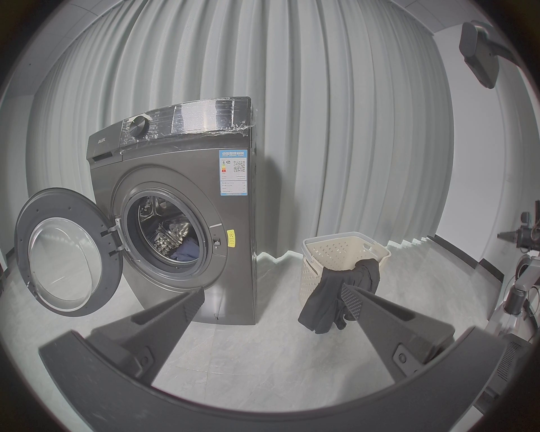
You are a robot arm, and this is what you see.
Along the viewing direction, how far away is the drum at <168, 233>?
Answer: 70.5 centimetres
Which is closer: the point at <341, 230>, the basket at <343, 251>?
Answer: the basket at <343, 251>
Tell me the distance from the camera to the point at <301, 287>.
Answer: 69.3 centimetres
Between the point at <285, 268> and the point at <339, 333>, which is further from where the shot was taken?
Answer: the point at <285, 268>
